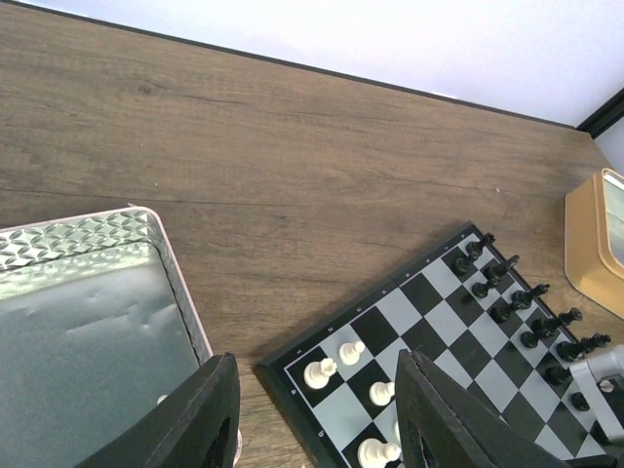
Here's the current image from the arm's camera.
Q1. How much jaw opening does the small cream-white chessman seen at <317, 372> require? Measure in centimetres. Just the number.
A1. 1.6

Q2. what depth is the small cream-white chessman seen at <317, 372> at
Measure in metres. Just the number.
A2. 0.261

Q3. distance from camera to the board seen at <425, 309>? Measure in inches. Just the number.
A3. 13.1

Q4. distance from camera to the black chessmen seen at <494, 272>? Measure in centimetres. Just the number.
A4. 37.6

